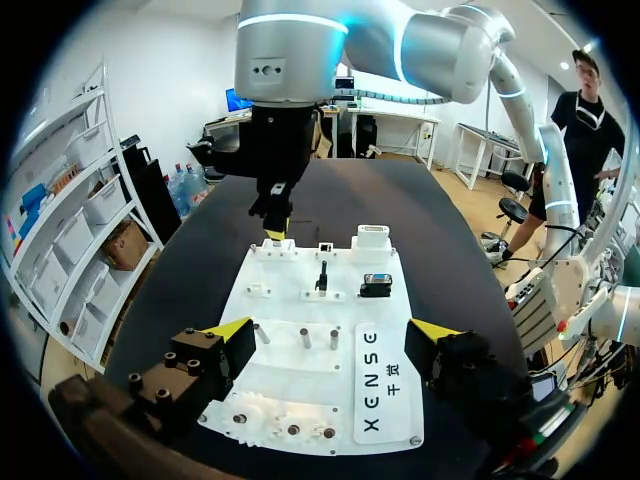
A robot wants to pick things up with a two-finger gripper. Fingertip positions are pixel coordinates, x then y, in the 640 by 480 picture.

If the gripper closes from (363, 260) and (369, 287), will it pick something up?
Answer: No

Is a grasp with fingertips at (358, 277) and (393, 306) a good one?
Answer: Yes

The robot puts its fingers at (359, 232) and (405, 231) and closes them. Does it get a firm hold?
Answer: No

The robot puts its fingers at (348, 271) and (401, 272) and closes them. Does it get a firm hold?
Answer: No

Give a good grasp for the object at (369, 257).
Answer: [[348, 242], [396, 244]]

